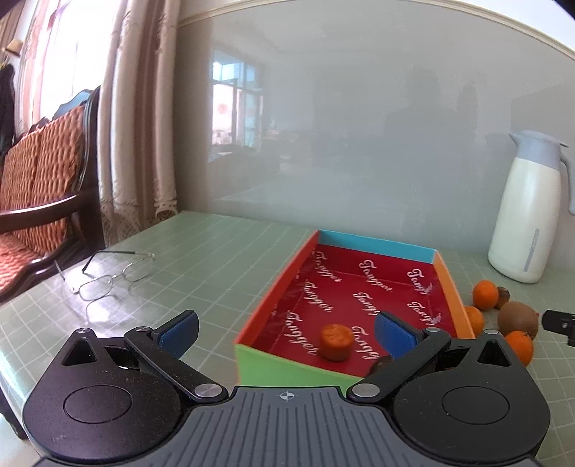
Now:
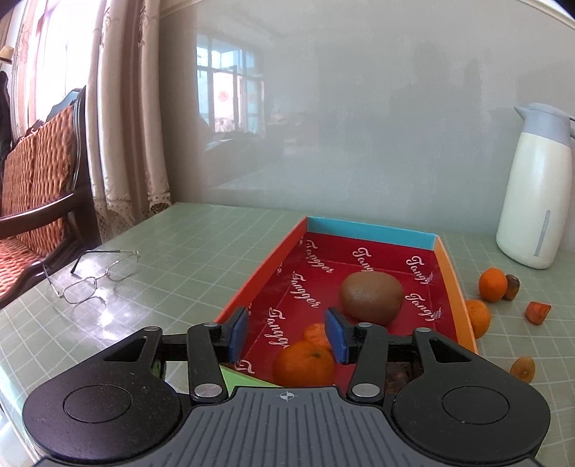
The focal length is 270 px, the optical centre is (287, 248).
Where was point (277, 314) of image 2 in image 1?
[294, 317]
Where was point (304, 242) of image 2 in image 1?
[315, 253]
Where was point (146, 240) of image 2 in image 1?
[157, 245]
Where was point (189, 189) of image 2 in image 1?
[195, 199]
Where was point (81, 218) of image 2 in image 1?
[86, 220]
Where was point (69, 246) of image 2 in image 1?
[70, 247]
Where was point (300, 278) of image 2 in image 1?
[312, 286]
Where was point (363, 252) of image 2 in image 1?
[369, 264]
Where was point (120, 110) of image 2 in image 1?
[133, 115]
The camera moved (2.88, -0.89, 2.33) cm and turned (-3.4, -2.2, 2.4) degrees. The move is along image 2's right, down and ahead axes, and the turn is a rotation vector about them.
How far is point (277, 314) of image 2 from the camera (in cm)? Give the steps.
Match in image 1: (294, 317)
Lens distortion: small
With the camera's turn undone = (294, 317) rotated by (3.4, 2.2, -2.4) degrees = (307, 300)
Disparity in x = 307 - 277 = 30 px
Pixels from centre = 307 - 287 = 20 px
Depth = (focal length * move right - pixels from centre * move ahead) / disparity = (270 * 2.88 - 20 * 2.33) / 30 = (777.6 - 46.6) / 30 = 731 / 30 = 24.4 cm
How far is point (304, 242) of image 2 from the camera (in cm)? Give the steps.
Match in image 1: (315, 253)
Lens distortion: small
With the camera's turn undone = (315, 253) rotated by (3.4, 2.2, -2.4) degrees = (325, 236)
Disparity in x = 325 - 304 = 21 px
Pixels from centre = 325 - 287 = 38 px
Depth = (focal length * move right - pixels from centre * move ahead) / disparity = (270 * 2.88 - 38 * 2.33) / 21 = (777.6 - 88.54) / 21 = 689.06 / 21 = 32.8 cm
